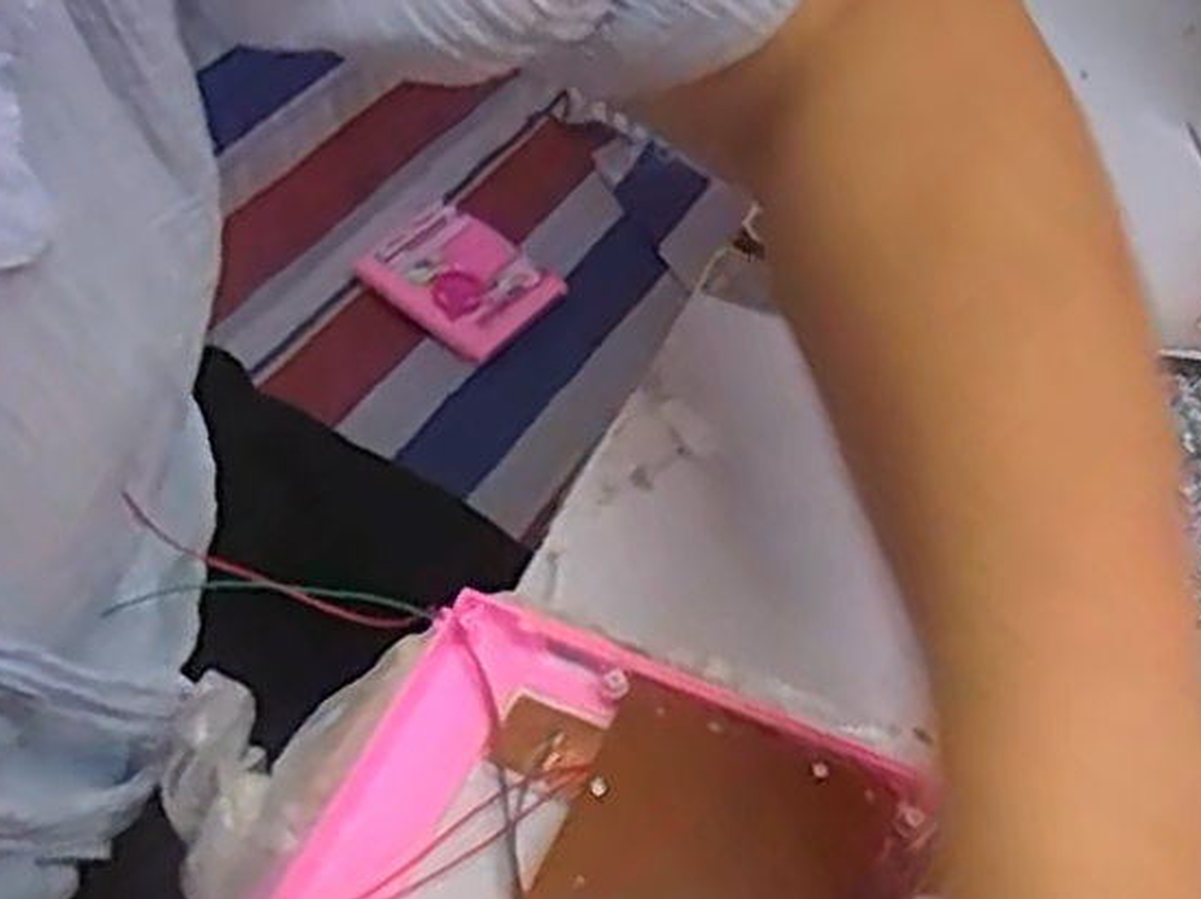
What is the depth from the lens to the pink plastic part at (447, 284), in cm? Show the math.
Opposite edges: (353, 265), (566, 291)
True span parallel to the image plane ≈ 20.9 cm
Span in pixels = sqrt((566 - 353)^2 + (291 - 265)^2) = 215 px
Focal length ≈ 1390 px
Depth = focal length * true span / span in pixels = 1390 * 20.9 / 215 = 135.1 cm
